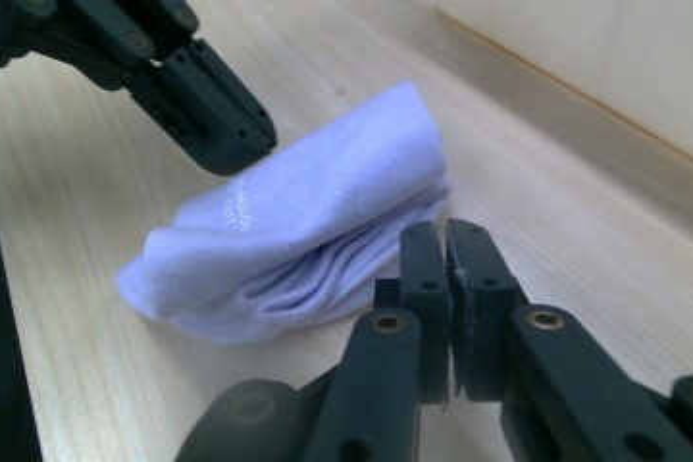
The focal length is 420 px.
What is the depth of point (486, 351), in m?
0.07
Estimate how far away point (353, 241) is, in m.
0.12
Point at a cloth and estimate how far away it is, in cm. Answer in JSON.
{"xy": [264, 264], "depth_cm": 11.2}
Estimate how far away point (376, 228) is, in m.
0.12
